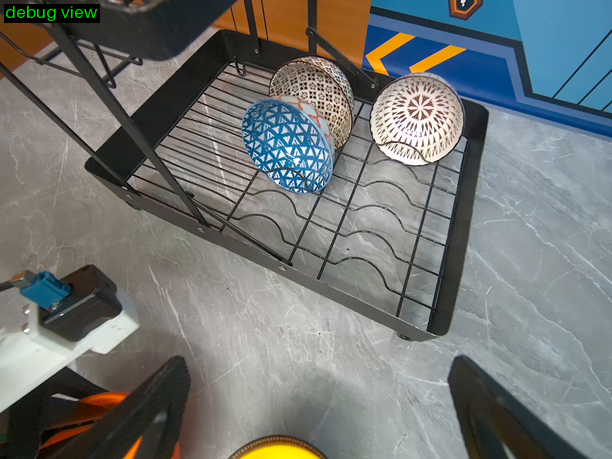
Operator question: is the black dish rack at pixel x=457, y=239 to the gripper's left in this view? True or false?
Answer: false
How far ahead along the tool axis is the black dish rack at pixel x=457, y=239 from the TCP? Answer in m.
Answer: The forward distance from the fingertips along the gripper's axis to the black dish rack at pixel x=457, y=239 is 0.186 m.
